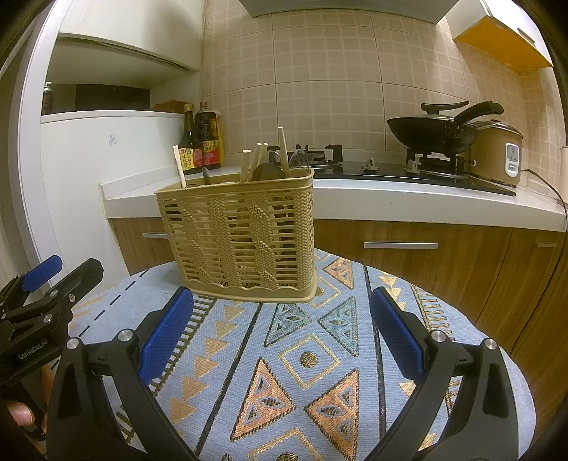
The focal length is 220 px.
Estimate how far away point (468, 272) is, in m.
0.33
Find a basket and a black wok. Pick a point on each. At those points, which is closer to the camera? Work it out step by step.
Basket: pixel (241, 240), depth ≈ 22.8 cm
Black wok: pixel (432, 132), depth ≈ 43.0 cm
Depths: 22.8 < 43.0
Closer to the camera: basket
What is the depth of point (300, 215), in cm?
21.0
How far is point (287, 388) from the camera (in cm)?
14.8
